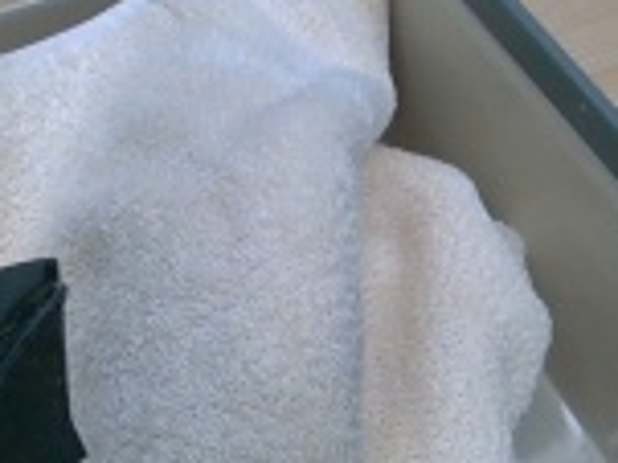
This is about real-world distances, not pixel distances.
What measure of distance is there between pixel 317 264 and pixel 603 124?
9.6 centimetres

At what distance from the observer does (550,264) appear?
0.251m

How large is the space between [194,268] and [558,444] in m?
0.146

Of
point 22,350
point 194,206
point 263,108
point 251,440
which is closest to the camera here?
point 22,350

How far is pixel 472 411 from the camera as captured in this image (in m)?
0.188

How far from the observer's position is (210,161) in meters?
0.182

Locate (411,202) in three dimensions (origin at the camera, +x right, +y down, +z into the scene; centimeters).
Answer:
(2.7, -0.7, 23.8)

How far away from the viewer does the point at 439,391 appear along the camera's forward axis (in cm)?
19.2

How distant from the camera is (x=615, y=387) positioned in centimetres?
24.7

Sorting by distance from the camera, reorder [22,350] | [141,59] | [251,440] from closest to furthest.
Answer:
[22,350], [251,440], [141,59]

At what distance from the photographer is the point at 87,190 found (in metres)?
0.199

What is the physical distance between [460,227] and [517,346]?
3.4 centimetres

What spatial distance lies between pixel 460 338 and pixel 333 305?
0.167 feet

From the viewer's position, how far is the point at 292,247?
0.533ft

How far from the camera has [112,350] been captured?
16.7cm

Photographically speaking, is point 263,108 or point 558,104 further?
point 558,104

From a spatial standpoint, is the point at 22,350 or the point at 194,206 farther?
the point at 194,206

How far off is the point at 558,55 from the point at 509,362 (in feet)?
0.264

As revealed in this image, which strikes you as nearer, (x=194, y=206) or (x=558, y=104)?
(x=194, y=206)

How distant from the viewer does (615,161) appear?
220 millimetres

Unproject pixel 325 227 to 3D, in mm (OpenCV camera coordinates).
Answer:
(3, -1, 167)

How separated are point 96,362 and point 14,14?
146 millimetres

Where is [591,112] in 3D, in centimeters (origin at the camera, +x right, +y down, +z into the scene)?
(6.9, -2.9, 22.3)
